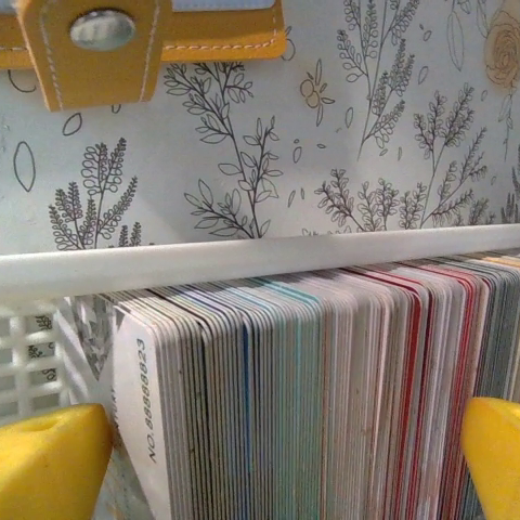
does the gripper need to shift right to line up with the cards near <365, 368>
Answer in JSON. Answer: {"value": true}
Tool frame: the cards near <365, 368>'s up/down offset from the tool axis (cm)? Answer in JSON. Use signs: + is down. Answer: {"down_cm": -1.1}
